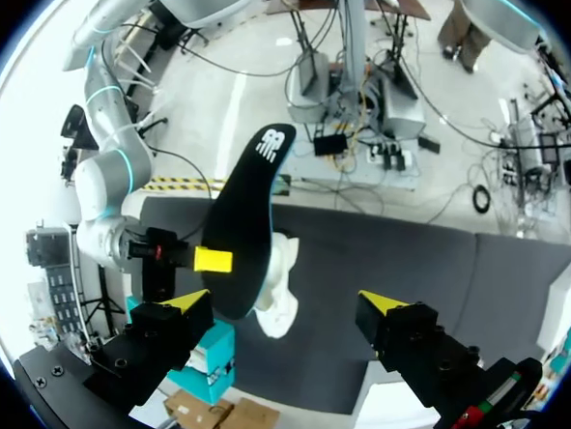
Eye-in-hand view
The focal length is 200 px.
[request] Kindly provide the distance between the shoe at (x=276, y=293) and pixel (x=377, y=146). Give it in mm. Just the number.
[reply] 971
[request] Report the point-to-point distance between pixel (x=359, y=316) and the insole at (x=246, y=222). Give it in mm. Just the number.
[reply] 152
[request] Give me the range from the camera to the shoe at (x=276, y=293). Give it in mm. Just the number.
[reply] 428
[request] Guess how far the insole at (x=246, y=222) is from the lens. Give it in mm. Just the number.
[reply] 216
